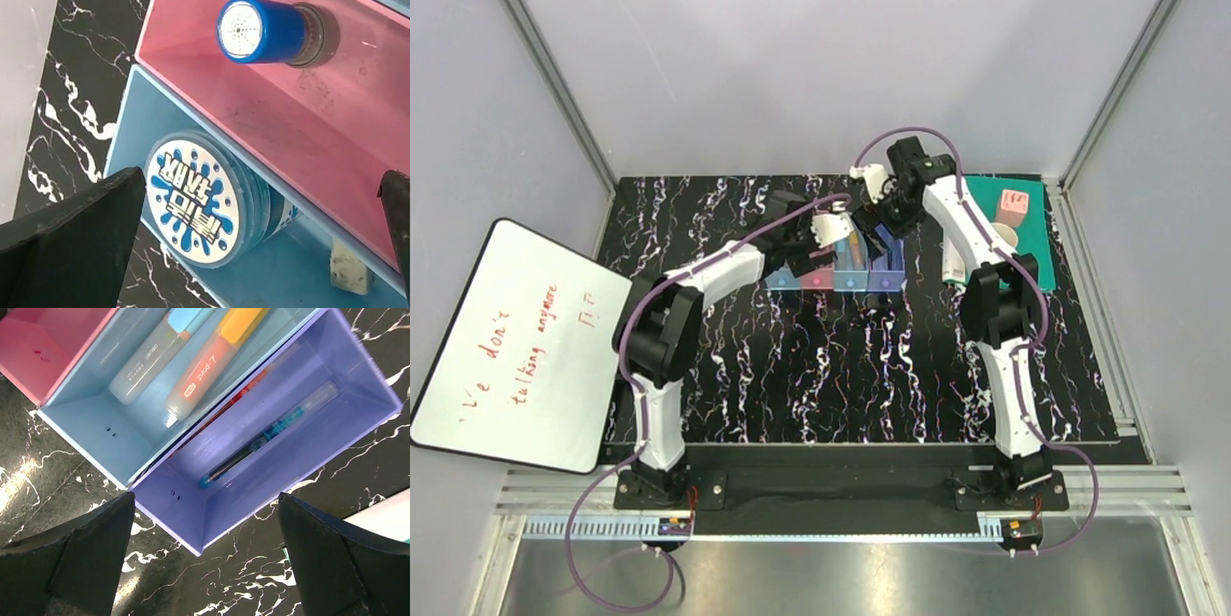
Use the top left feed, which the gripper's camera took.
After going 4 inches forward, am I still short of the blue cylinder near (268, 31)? Nope.
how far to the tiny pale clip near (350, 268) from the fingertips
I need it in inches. About 3.8 inches.
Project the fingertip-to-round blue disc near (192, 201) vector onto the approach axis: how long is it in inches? About 0.6 inches.
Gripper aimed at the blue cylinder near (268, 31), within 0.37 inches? Nope.
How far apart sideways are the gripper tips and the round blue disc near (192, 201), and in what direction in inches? Left by 1.3 inches.
